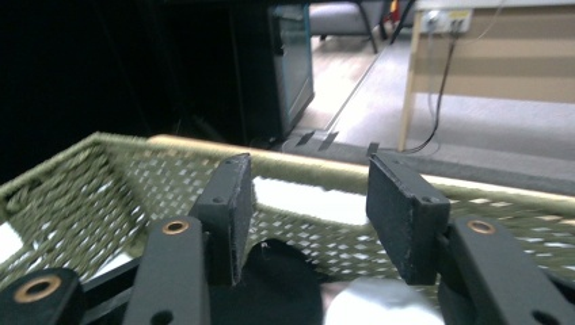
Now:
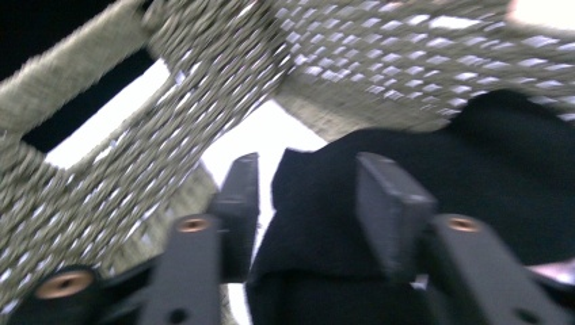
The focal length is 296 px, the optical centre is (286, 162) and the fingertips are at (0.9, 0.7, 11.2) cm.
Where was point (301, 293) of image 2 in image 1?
out of view
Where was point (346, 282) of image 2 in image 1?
out of view
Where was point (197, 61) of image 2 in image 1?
[54, 230]
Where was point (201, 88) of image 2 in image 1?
[56, 251]
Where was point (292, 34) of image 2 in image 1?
[144, 200]
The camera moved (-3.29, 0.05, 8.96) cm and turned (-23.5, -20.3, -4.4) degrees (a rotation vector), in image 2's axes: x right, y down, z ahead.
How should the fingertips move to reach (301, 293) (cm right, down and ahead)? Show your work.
Match in image 1: out of view, so can't triangulate
Depth by eye ≈ 10.5 cm
Right of the camera = (x - centre x) · depth / focal length = (301 - 286) · 10.5 / 296 = 0.5 cm
Down from the camera = (y - centre y) · depth / focal length = (293 - 162) · 10.5 / 296 = 4.6 cm
Offset = (right, down, depth) - fingertips = (0.5, 4.6, 10.5) - (0.9, 0.7, 11.2) = (-0.4, 3.9, -0.7) cm
Between the fingers? no
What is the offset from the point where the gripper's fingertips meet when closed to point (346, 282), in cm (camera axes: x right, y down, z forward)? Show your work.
Match in image 1: out of view, so can't triangulate
Depth by eye ≈ 10.0 cm
Right of the camera = (x - centre x) · depth / focal length = (346 - 286) · 10.0 / 296 = 2.0 cm
Down from the camera = (y - centre y) · depth / focal length = (282 - 162) · 10.0 / 296 = 4.1 cm
Offset = (right, down, depth) - fingertips = (2.0, 4.1, 10.0) - (0.9, 0.7, 11.2) = (1.1, 3.4, -1.2) cm
Between the fingers? no
